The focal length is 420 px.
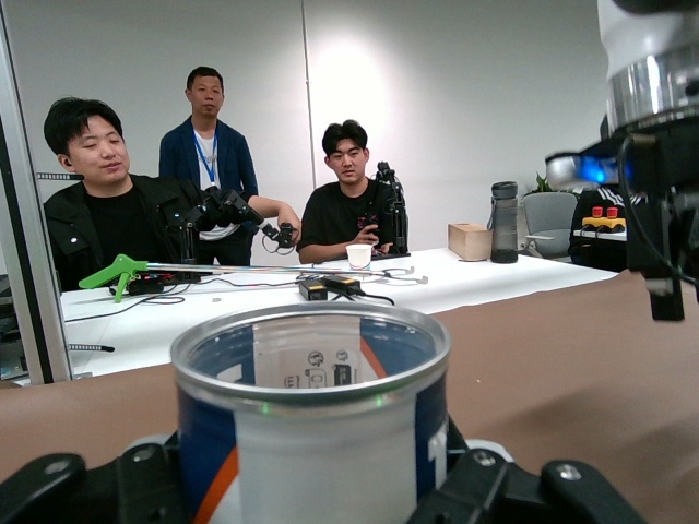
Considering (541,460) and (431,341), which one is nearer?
(431,341)

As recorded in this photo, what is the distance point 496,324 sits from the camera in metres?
0.73

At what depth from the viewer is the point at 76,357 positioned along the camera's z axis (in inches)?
26.74

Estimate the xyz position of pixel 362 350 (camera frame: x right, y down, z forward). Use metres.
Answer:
(0.003, 0.030, 0.149)

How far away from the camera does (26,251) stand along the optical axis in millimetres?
506

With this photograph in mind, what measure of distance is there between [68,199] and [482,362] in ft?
4.43

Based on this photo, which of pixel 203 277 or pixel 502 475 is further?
pixel 203 277

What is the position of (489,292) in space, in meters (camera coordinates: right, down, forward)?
(0.310, 0.058, 0.955)

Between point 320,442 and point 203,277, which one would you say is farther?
point 203,277

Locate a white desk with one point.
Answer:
(328, 296)

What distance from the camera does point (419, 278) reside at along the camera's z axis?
1.10m

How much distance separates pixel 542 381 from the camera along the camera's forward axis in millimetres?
519

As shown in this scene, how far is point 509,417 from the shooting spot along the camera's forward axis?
0.45 metres

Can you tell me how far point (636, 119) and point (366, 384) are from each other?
304 millimetres

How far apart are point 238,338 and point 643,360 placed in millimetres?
611

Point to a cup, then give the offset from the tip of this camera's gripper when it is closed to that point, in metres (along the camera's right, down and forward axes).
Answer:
(359,258), offset (0.031, -0.086, 1.048)

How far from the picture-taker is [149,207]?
1412 millimetres

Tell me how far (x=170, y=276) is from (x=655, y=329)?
3.571ft

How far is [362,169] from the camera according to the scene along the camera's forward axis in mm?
1701
